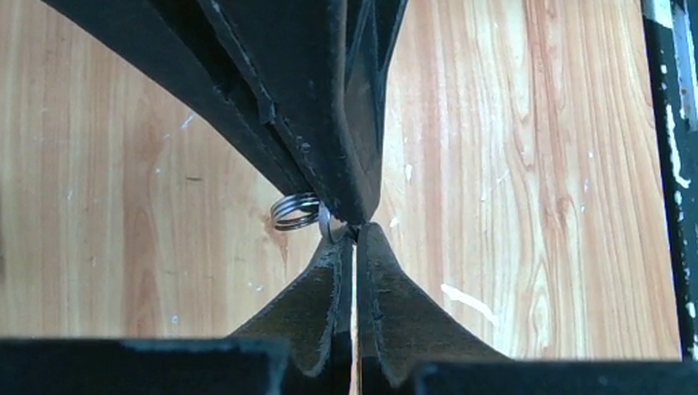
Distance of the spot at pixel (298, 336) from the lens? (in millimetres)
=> Roughly 79 millimetres
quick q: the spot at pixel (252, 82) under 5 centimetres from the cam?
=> No
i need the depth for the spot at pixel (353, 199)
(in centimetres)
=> Roughly 10.8 centimetres
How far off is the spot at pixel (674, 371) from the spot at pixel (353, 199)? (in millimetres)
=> Roughly 77 millimetres
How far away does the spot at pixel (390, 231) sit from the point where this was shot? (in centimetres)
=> Roughly 28.3 centimetres
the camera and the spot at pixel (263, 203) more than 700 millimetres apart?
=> No
